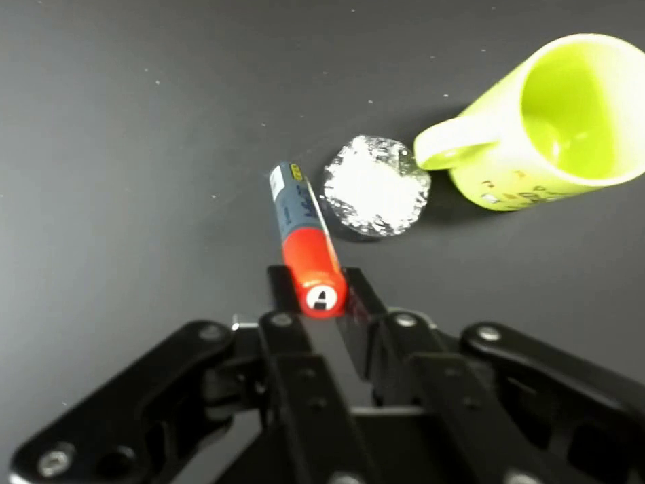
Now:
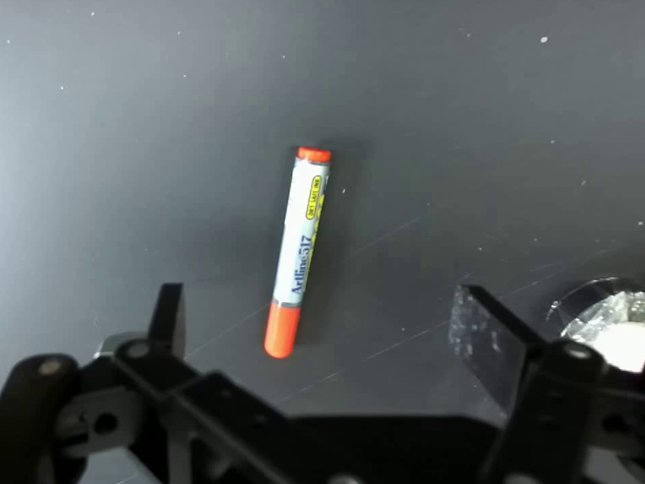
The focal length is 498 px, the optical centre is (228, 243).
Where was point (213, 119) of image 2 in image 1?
[58, 32]
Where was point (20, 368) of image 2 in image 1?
on the gripper
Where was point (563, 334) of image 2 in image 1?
[327, 175]
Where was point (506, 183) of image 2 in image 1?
[273, 75]
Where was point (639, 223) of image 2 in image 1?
[370, 103]
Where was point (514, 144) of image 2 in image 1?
[273, 48]
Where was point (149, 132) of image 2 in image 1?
[8, 41]
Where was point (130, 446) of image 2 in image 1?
on the gripper
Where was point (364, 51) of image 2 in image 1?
out of view
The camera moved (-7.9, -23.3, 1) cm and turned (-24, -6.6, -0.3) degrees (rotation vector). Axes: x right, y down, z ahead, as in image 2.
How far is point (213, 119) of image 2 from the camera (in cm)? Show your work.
Same point in image 1: (58, 32)
Lens distortion: small
Corrected for the turn = (58, 32) rotated by (24, 6.6, 0.3) degrees = (77, -274)
Disparity in y = -274 − 119 = -393 px
Pixels from centre = -274 − 243 = -517 px
Depth = (focal length × move down − pixels from centre × move ahead) / disparity = (498 × (-23.3) − (-517) × 1) / (-393) = (-11603.4 − (-517)) / (-393) = -11086.4 / (-393) = 28.2 cm
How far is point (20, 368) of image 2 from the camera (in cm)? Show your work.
Same point in image 1: it moves with the camera, so can't triangulate
Depth ≈ 10.7 cm
